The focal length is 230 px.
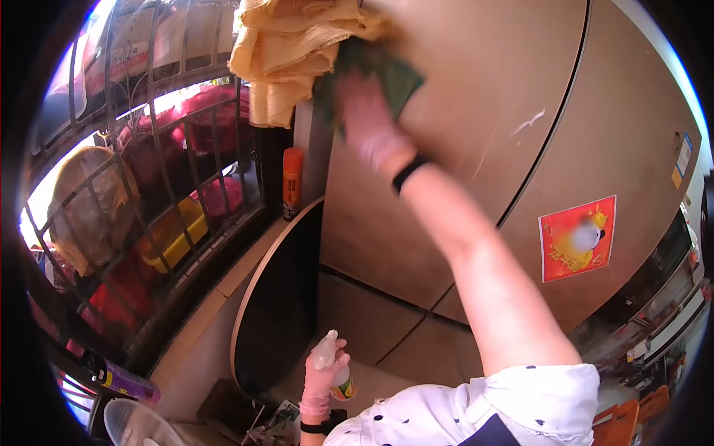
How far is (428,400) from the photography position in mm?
221

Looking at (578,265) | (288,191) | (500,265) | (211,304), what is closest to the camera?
(500,265)

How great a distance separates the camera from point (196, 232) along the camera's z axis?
1.910 feet

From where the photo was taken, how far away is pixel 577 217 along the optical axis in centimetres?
33.0

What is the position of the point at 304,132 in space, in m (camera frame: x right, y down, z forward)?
(-0.216, -0.309, 0.689)

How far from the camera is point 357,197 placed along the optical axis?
53.9 centimetres

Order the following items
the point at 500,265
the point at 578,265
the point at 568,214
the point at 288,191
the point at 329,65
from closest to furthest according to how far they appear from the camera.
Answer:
1. the point at 500,265
2. the point at 329,65
3. the point at 568,214
4. the point at 578,265
5. the point at 288,191

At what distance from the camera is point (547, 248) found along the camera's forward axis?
0.40m

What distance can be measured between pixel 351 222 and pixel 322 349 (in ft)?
1.05

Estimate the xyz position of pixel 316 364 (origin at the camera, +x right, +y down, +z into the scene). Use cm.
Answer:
(-10.2, 26.4, 37.3)

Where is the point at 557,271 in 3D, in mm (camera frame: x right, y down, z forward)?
(459, 111, 417)

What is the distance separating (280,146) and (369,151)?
451mm

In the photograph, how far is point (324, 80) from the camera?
37.0 cm

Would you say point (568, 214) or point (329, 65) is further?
point (568, 214)

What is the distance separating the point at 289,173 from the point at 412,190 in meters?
0.50

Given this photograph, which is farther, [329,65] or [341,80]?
[341,80]

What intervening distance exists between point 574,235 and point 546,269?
4.66 inches

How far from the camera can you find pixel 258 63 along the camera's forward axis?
9.29 inches

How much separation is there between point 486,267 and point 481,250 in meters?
0.03

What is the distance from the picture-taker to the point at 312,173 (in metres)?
0.76

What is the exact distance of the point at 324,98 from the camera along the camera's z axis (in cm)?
38.4

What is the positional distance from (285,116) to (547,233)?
554mm

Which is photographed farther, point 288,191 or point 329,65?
point 288,191
